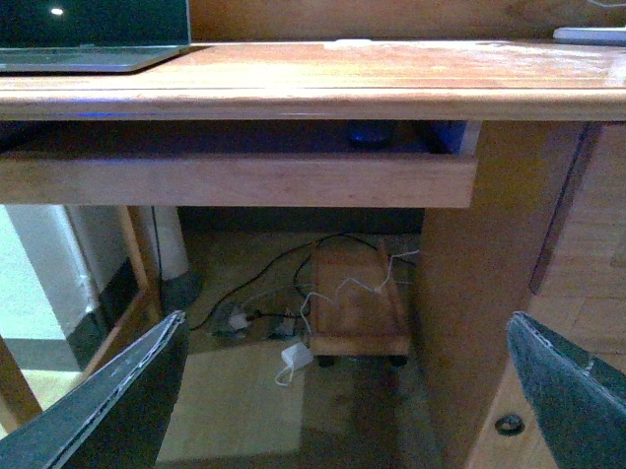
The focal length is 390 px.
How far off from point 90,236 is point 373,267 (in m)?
0.84

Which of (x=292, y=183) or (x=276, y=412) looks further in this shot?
(x=276, y=412)

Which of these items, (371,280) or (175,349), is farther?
(371,280)

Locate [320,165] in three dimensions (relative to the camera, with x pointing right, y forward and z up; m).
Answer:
(0.007, 0.369, 0.065)

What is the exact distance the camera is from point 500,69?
0.42m

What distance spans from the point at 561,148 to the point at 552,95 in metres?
0.08

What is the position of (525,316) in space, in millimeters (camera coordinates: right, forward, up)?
(54, 98, -21)

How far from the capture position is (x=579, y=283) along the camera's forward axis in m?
0.43

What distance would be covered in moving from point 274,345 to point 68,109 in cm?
91.4

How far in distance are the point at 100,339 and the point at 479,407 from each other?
1015 mm

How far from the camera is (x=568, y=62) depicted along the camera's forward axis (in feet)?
1.55

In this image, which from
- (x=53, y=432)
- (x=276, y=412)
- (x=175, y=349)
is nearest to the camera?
(x=53, y=432)

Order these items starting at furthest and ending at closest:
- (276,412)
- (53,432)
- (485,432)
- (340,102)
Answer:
(276,412) → (485,432) → (340,102) → (53,432)

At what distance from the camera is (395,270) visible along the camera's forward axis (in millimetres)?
1333

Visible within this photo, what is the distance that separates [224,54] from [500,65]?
1.234 feet

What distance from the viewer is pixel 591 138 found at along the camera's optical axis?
1.131ft

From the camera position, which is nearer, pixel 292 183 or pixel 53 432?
pixel 53 432

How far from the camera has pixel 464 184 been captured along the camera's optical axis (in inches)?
14.60

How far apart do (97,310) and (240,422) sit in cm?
50.7

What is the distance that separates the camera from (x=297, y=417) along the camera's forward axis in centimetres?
94.5

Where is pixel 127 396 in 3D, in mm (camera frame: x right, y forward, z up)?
(-34, 72, -30)

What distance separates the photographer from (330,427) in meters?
0.92

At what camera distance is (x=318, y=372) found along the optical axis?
3.457 feet
